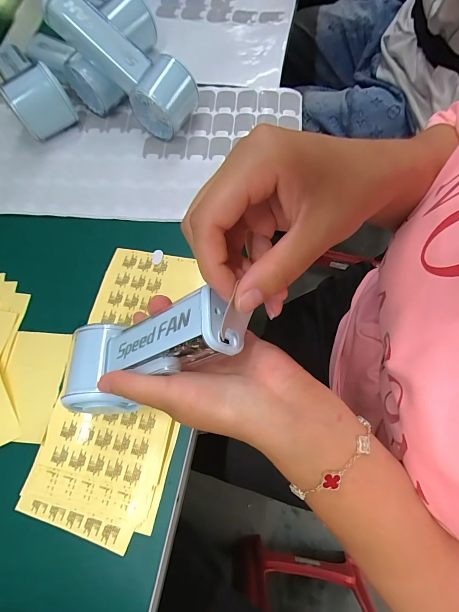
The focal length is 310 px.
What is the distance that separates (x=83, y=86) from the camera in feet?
1.31

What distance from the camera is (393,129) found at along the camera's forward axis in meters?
0.60

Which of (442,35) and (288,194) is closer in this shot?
(288,194)

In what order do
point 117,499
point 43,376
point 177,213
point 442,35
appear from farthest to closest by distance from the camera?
1. point 442,35
2. point 177,213
3. point 43,376
4. point 117,499

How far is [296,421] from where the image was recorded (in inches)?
6.15

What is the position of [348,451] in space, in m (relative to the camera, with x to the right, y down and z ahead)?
(0.065, 0.080, 0.159)

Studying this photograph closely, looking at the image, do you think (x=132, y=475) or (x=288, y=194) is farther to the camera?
(x=132, y=475)

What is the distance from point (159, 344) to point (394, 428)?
0.17m

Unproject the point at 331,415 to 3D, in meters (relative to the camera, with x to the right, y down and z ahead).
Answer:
(0.057, 0.062, 0.166)

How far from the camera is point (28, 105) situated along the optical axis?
0.38 metres

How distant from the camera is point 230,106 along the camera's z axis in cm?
41.4

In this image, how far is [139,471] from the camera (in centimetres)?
25.5

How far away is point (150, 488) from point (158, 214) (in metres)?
0.28

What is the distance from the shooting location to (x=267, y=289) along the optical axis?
155mm

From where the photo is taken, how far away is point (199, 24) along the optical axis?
0.49 metres

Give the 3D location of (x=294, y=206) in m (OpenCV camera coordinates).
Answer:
(0.032, -0.047, 0.156)

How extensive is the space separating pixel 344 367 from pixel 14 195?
1.405 ft

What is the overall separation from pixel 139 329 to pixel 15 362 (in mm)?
189

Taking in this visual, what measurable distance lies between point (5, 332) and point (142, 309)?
0.14 meters

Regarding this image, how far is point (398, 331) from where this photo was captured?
206mm

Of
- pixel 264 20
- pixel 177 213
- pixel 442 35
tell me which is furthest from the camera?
pixel 442 35

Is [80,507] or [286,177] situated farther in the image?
[80,507]

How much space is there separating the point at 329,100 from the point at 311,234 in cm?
62.0
